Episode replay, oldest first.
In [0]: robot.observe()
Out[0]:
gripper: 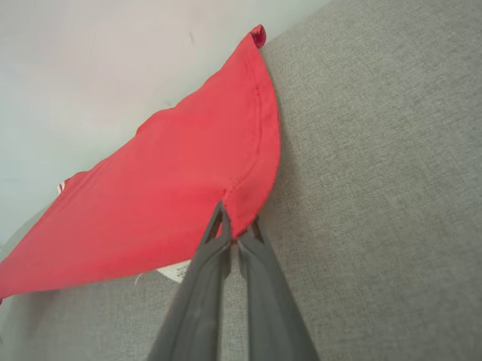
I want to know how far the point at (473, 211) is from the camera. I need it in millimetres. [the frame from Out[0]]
102 millimetres
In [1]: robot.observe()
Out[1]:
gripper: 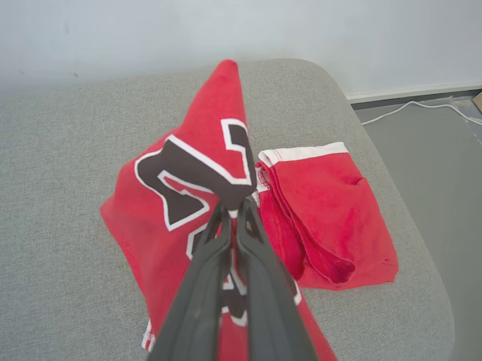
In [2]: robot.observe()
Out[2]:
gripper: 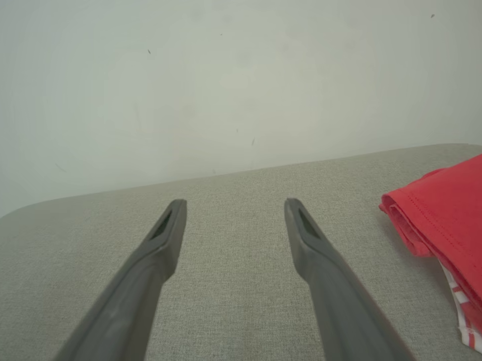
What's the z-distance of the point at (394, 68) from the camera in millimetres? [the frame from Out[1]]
663 millimetres
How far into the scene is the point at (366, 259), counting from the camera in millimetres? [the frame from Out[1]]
238 millimetres
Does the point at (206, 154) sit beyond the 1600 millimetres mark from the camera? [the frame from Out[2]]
no
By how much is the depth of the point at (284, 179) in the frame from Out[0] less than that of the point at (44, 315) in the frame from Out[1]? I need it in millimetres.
69 millimetres
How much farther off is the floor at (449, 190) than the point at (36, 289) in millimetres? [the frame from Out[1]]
424 millimetres
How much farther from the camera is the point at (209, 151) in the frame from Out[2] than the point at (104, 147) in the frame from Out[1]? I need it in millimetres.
325 millimetres
